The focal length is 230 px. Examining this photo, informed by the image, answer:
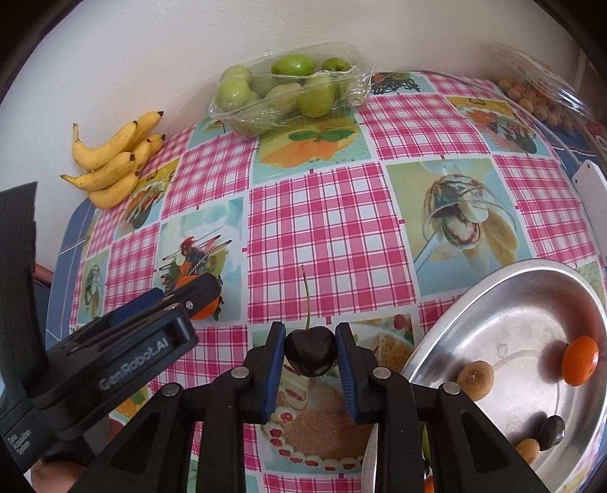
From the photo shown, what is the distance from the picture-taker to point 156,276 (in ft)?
0.70

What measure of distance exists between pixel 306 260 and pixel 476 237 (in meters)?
0.14

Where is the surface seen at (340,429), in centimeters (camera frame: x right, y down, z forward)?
(2.3, 11.0, 13.0)

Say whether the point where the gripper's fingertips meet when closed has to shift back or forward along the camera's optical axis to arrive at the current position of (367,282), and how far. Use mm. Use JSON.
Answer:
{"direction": "forward", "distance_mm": 30}

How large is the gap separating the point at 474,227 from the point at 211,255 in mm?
228

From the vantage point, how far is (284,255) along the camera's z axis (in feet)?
0.59

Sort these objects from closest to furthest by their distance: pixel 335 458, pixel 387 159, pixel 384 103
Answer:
pixel 335 458, pixel 387 159, pixel 384 103

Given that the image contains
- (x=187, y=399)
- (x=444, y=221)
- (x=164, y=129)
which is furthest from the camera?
(x=164, y=129)

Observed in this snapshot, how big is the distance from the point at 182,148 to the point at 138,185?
0.329 ft

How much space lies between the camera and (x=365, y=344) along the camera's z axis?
0.477 feet

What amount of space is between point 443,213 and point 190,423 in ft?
0.67

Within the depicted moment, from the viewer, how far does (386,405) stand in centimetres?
6.3

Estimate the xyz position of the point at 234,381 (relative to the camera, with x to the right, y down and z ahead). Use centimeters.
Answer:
(-2.6, 4.1, 7.3)

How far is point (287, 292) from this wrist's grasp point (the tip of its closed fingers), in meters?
0.05

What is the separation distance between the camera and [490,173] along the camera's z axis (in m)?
0.16

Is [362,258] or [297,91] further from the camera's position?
[297,91]

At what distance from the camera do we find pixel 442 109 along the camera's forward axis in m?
0.20

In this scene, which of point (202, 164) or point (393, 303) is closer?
point (393, 303)

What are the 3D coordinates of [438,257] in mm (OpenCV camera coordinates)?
(95, -7, 151)

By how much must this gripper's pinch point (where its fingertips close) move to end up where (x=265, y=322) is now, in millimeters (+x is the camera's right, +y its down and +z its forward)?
(-32, 4, 38)

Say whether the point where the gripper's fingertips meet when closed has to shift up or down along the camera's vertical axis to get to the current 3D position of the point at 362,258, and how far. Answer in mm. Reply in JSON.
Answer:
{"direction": "up", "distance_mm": 43}

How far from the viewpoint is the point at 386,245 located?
0.536ft

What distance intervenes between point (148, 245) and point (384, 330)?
0.27 m

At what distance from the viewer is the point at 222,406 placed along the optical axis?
0.197 feet

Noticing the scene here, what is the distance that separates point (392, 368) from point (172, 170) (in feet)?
1.15

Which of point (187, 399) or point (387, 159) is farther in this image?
point (387, 159)

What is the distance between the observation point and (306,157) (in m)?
0.21
